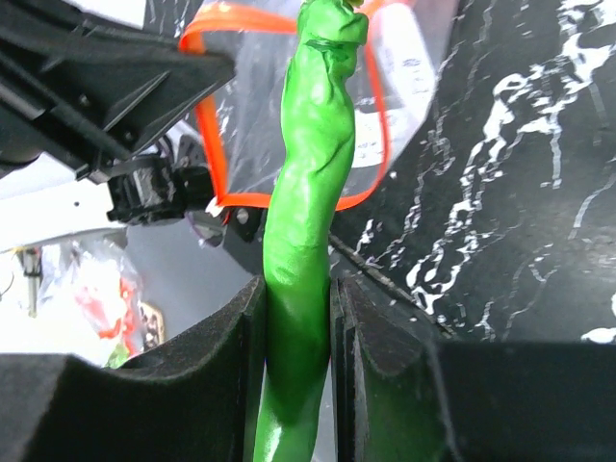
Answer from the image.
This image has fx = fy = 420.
Operator: how far away is the spot at (223, 38) from the camera in this shot
Robot: Around 22.7 centimetres.
Operator: what is distance of the spot at (64, 289) to the camera
Robot: Close to 103.9 centimetres.
Operator: what is distance of the spot at (459, 207) to the camera
Robot: Somewhere near 35.3 centimetres.
Operator: How far is the spot at (235, 49) from me, looking through this camera?
Robot: Close to 23.6 centimetres.
Operator: Relative to the camera, is the spot at (570, 319) farther off than the spot at (346, 376)? Write 1 for yes and 0 for no.
Robot: 1
Operator: What is the depth value of the spot at (115, 405)?
Robot: I'd say 4.1 centimetres.
